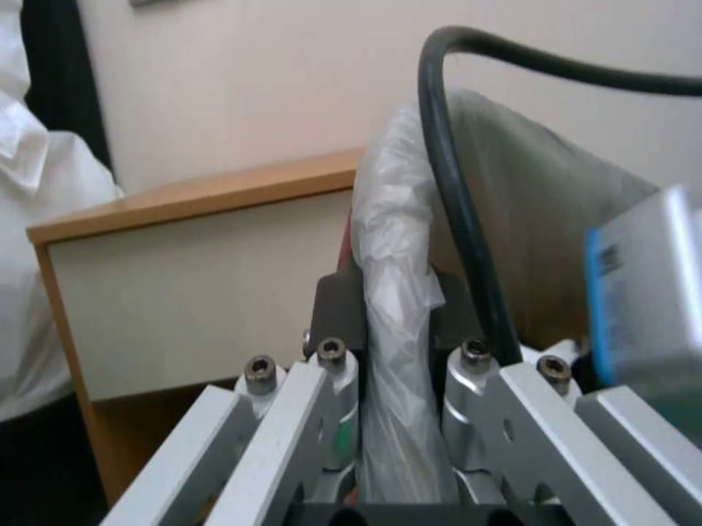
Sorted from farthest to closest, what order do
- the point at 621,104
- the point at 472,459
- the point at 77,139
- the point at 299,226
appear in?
the point at 621,104 → the point at 77,139 → the point at 299,226 → the point at 472,459

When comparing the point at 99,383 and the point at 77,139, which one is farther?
the point at 77,139

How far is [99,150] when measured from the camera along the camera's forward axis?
64.9 centimetres

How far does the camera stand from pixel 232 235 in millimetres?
374

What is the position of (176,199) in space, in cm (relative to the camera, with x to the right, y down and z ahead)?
(-18.3, -5.0, 37.2)

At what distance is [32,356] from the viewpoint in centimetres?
41.8

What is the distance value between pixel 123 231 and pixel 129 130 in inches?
14.98

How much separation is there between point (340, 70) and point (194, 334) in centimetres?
44.0

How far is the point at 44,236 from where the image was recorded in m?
0.362

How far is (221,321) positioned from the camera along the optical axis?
0.398 metres

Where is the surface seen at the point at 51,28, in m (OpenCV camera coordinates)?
(-0.485, -0.284, 0.573)

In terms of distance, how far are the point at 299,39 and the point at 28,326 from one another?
1.673 feet

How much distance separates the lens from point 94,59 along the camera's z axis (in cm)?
63.6

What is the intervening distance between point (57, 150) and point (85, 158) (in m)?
0.054

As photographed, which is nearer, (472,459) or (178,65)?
(472,459)

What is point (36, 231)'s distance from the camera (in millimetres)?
361

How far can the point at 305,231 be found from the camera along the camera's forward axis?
14.91 inches
